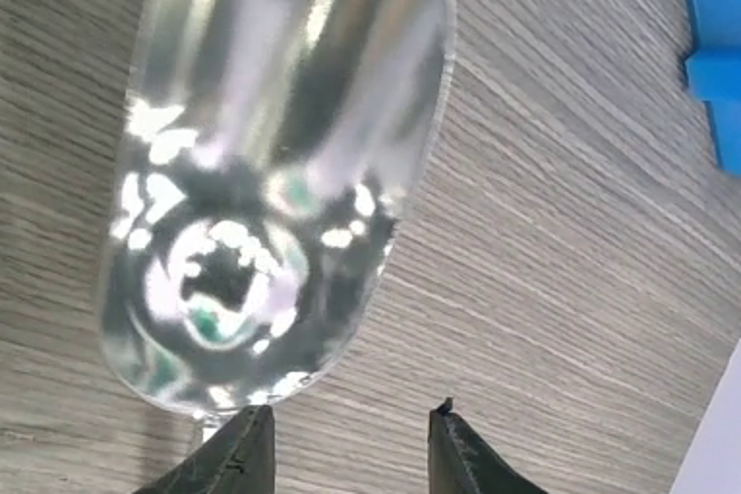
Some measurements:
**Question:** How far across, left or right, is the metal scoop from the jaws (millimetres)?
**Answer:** Left 16 millimetres.

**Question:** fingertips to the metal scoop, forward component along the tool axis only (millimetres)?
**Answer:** 75 millimetres.

